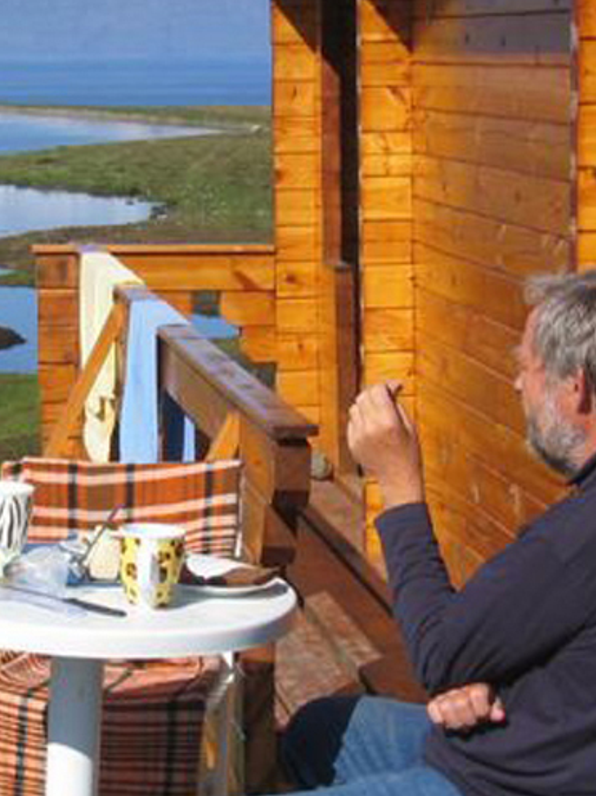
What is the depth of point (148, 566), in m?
4.301
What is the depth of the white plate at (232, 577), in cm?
465.6
